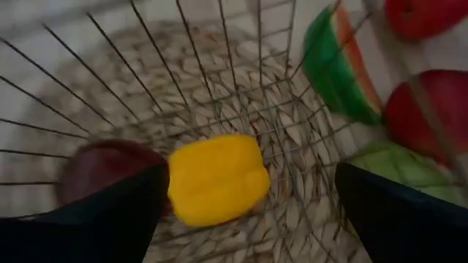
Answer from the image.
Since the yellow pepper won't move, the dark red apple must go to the right in the image to meet it.
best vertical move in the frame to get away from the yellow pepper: up
